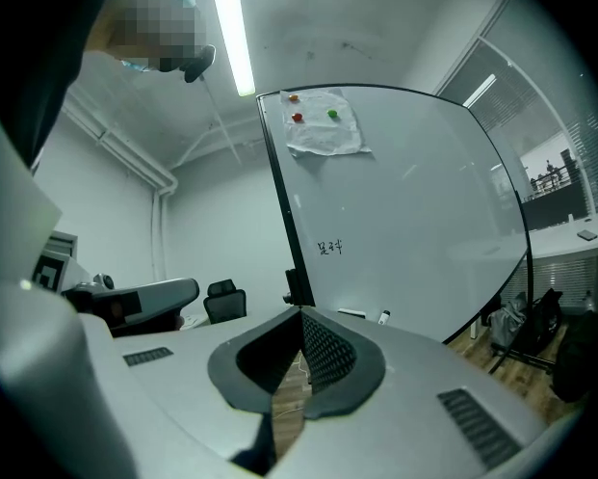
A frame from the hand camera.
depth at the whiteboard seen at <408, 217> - 0.28m
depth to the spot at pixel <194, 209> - 2.07m
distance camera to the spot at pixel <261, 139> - 2.13m
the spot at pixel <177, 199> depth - 2.09m
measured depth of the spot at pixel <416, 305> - 0.25m
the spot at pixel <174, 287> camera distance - 0.11m
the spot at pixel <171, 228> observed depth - 2.00m
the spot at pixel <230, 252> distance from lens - 1.97m
